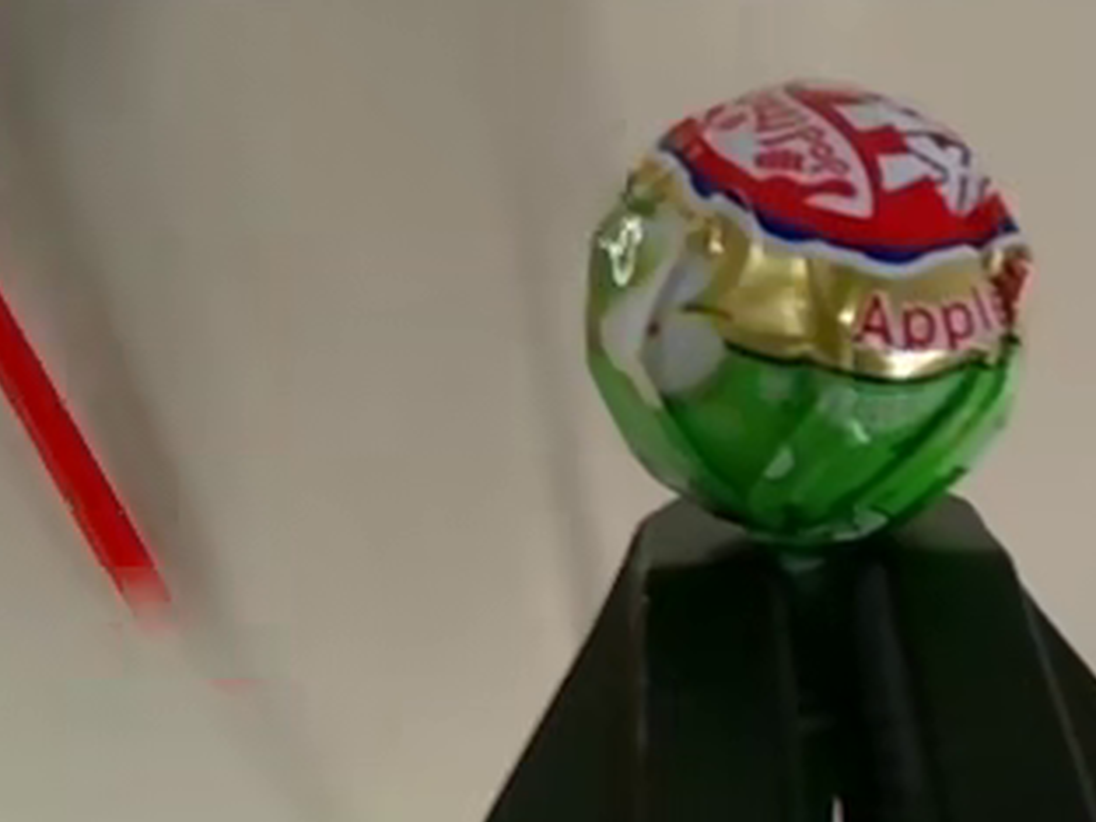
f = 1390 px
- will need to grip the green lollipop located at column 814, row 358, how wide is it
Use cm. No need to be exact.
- 3 cm
